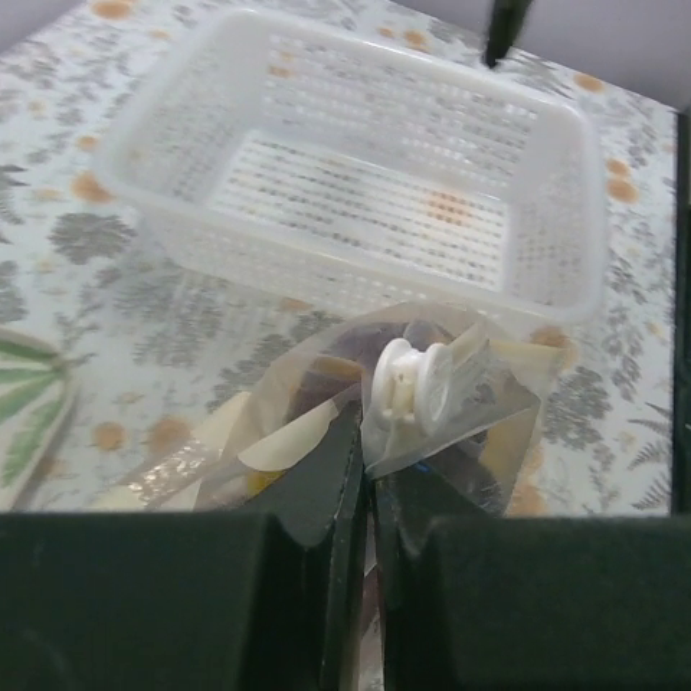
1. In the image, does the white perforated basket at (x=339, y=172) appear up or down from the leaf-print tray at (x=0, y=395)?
Up.
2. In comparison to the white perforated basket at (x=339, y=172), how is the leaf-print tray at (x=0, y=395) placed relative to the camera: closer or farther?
Closer.
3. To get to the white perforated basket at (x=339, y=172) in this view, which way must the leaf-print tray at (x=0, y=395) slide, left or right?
Right.
